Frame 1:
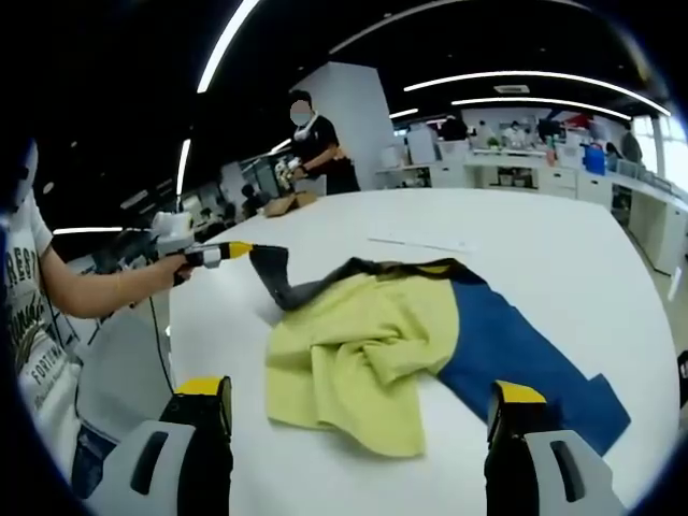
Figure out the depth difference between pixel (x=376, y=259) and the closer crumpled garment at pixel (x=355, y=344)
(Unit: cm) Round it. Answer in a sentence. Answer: With the crumpled garment at pixel (x=355, y=344) set to zero depth, pixel (x=376, y=259) sits at 22 cm.
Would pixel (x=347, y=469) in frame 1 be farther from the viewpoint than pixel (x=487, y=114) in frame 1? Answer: Nope
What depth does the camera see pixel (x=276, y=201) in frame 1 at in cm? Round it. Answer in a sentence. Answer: The range from the camera to pixel (x=276, y=201) in frame 1 is 143 cm.
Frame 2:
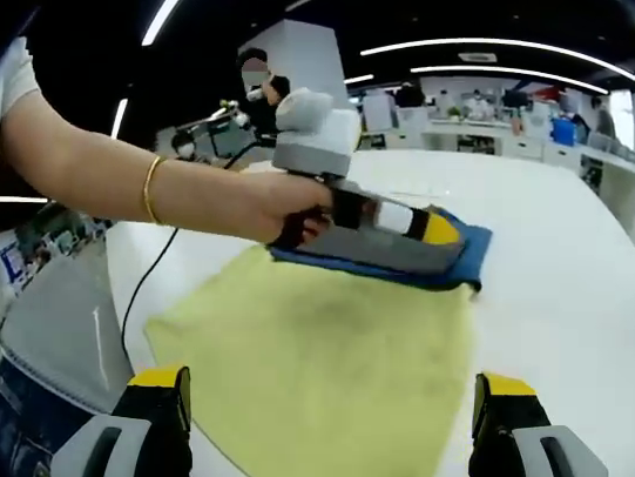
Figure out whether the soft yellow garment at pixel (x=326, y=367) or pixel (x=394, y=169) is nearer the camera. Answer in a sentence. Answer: Of pixel (x=394, y=169) and the soft yellow garment at pixel (x=326, y=367), nearest the camera position is the soft yellow garment at pixel (x=326, y=367).
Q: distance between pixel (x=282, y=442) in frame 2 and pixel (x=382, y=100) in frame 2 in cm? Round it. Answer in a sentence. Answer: Taking depth into account, pixel (x=282, y=442) in frame 2 and pixel (x=382, y=100) in frame 2 are 270 cm apart.
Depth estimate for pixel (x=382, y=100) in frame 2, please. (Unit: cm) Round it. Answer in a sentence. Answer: The camera is separated from pixel (x=382, y=100) in frame 2 by 222 cm.
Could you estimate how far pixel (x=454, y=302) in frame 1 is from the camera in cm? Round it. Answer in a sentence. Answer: The distance between the lens and pixel (x=454, y=302) in frame 1 is 30 cm.
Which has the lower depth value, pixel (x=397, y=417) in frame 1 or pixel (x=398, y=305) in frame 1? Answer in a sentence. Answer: Depth-wise, of pixel (x=397, y=417) in frame 1 and pixel (x=398, y=305) in frame 1, the nearer is pixel (x=397, y=417) in frame 1.
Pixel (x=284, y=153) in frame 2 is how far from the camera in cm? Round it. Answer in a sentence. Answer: The range from the camera to pixel (x=284, y=153) in frame 2 is 19 cm.
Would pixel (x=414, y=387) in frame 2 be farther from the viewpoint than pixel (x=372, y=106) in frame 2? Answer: Nope
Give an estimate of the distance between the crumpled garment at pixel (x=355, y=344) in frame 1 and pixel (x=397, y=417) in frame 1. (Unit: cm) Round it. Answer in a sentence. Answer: Between the crumpled garment at pixel (x=355, y=344) in frame 1 and pixel (x=397, y=417) in frame 1, the distance is 11 cm.
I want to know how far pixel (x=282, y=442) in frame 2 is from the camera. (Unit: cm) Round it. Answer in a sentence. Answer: Looking through the camera, pixel (x=282, y=442) in frame 2 is about 13 cm away.
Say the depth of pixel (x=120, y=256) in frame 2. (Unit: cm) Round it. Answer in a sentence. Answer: From where the picture was taken, pixel (x=120, y=256) in frame 2 is about 60 cm away.
